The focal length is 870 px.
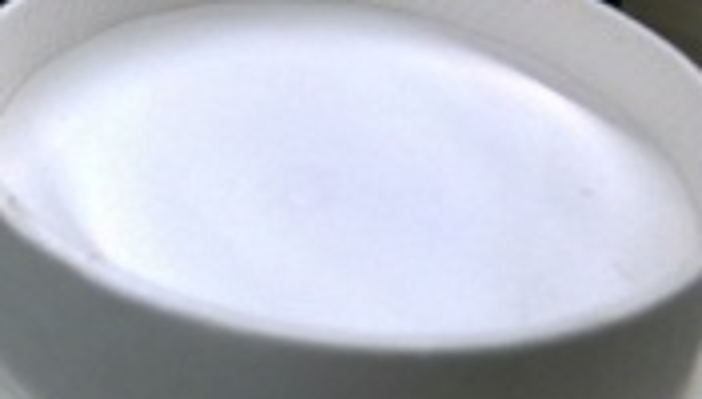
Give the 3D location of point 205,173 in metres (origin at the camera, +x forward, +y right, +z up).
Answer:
(0.076, -0.013, 0.002)

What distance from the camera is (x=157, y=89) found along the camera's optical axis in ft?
0.273

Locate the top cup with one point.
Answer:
(337, 333)

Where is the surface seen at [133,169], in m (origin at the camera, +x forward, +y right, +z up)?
(0.075, -0.019, 0.003)

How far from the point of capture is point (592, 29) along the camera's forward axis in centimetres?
9.2

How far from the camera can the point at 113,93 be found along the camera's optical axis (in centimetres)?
8.1

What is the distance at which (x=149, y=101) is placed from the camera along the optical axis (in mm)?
82

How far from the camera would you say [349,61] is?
9.1 centimetres

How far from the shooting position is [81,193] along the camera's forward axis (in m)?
0.071

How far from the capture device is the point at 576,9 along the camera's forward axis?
93mm

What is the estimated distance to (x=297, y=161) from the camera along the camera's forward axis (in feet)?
0.260
